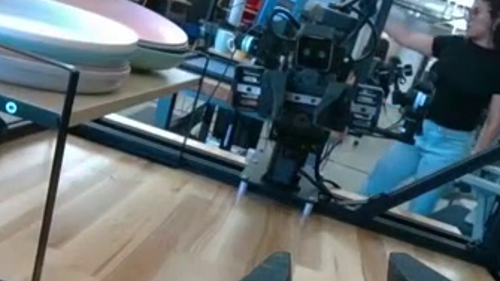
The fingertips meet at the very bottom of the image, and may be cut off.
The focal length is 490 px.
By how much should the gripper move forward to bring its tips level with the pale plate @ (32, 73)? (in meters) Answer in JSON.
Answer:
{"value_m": 0.27}
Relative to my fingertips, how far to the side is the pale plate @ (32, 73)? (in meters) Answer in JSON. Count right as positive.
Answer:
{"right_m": -0.21}
